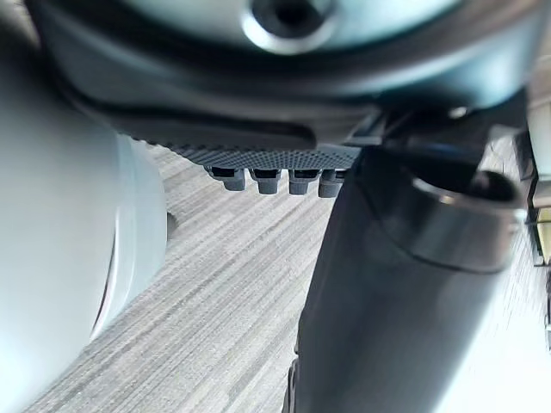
Query: Need depth of pixel (x=277, y=345) from the camera.
Result: 72.2 centimetres.
Query: From the camera, how far is pixel (x=52, y=224)?
Result: 7.8 centimetres.
Query: the camera and pixel (x=70, y=378) more than 100 centimetres apart? (yes/no)
Result: No.
Query: Tell which is farther away: pixel (x=116, y=173) or pixel (x=288, y=116).
Result: Pixel (x=116, y=173).
Query: Depth estimate for pixel (x=10, y=174), please.
Result: 6.3 centimetres.
Query: How far is it from pixel (x=116, y=173) over to pixel (x=52, y=224)?
Result: 3.3 centimetres.
Query: Check whether the distance from the camera to pixel (x=288, y=217) exceeds 95 centimetres. (yes/no)
Result: No.
